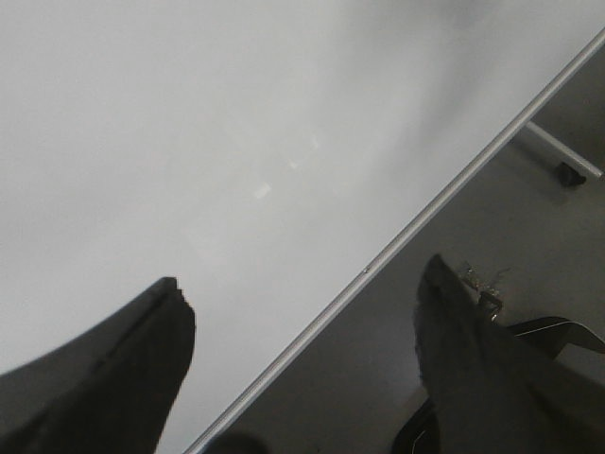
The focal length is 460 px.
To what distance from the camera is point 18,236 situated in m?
0.260

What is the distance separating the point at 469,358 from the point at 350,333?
1.041 metres

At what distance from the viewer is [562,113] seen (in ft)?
4.010

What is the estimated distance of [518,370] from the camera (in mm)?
76

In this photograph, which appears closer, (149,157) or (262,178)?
(149,157)

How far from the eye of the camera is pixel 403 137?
1.308 ft

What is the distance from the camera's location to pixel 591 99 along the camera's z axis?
1232 mm

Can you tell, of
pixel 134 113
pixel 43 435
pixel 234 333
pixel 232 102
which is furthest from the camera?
pixel 234 333

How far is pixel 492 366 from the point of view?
0.082m

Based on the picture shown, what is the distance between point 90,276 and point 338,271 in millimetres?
209

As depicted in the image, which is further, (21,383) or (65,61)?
(65,61)

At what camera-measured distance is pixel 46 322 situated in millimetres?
287

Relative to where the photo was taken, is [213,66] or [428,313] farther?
[213,66]

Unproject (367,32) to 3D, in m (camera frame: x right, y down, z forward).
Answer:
(0.046, -0.125, 0.337)

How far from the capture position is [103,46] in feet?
0.814

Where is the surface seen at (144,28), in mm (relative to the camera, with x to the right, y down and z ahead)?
(-87, -97, 256)

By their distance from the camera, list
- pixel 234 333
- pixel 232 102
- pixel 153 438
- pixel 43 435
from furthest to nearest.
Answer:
pixel 234 333 > pixel 232 102 > pixel 153 438 > pixel 43 435

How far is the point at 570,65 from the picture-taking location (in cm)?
48.7

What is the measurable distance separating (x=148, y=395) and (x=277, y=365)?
0.338m

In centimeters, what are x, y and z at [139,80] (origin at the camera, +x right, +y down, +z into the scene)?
(-9.3, -7.1, 26.4)

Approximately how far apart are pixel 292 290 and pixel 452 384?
0.303 m

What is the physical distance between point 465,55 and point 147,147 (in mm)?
278
